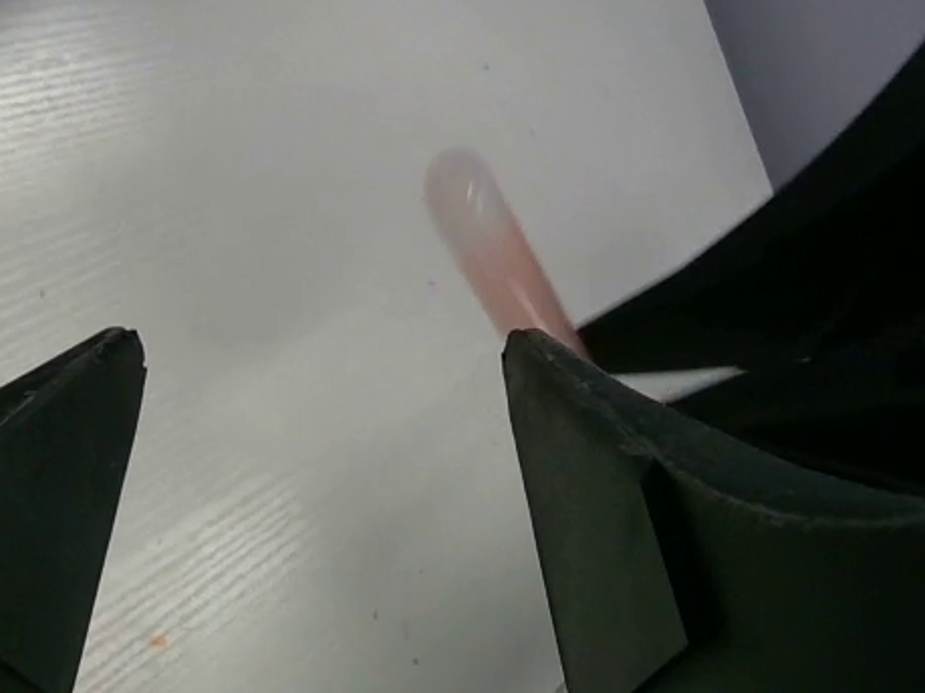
Operator: left/right distance from the fingertips to the pink-orange marker seen at <478, 226>
A) right: 7 centimetres B) left: 7 centimetres
Robot: A)
Operator: How far into the scene is the pink-orange marker seen at <478, 226>, counting from the camera?
A) 27 centimetres B) 39 centimetres
Robot: B)
